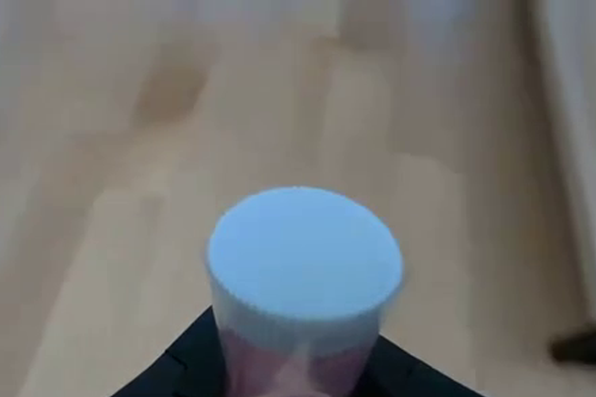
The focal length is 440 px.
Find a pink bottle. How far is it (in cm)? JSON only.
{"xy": [305, 259], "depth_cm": 6.1}
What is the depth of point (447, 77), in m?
0.33
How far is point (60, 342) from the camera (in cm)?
24.8
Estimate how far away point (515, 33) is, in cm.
34.7
